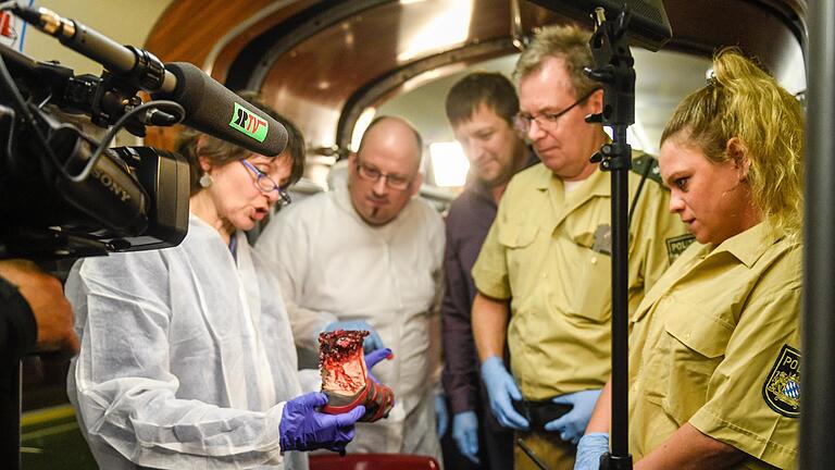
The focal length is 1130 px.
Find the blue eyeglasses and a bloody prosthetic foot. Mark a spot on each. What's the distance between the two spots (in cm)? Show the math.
Blue eyeglasses: pixel (268, 184), depth ≈ 211.1 cm
Bloody prosthetic foot: pixel (350, 376), depth ≈ 191.0 cm
Gap in the image plane ≈ 37.4 cm
Depth gap = 211.1 - 191.0 = 20.1 cm
Total distance = sqrt(gap in the image plane^2 + depth gap^2) = sqrt(37.4^2 + 20.1^2) = 42.5 cm
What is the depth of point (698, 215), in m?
1.86
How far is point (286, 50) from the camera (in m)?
2.90
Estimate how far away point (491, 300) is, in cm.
251.6
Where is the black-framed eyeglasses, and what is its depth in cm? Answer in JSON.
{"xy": [546, 116], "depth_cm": 228.3}
